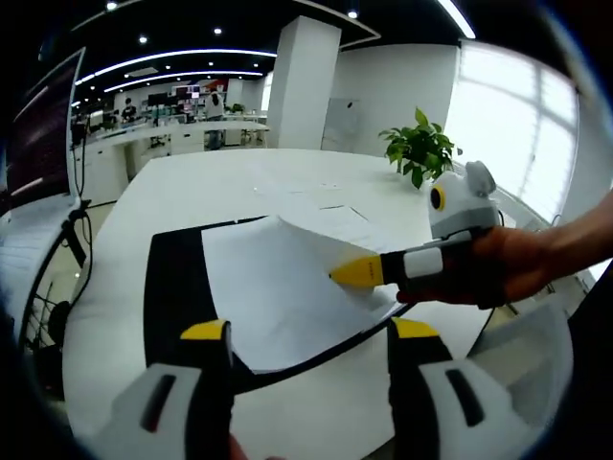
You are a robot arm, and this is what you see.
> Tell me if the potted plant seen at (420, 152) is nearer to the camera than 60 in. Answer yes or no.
Yes
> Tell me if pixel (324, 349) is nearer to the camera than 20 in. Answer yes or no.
Yes
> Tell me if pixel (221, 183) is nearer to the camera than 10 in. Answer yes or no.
No
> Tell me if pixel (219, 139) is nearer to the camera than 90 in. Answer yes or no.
No
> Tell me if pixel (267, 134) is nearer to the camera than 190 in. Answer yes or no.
Yes
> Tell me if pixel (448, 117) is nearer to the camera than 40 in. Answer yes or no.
No
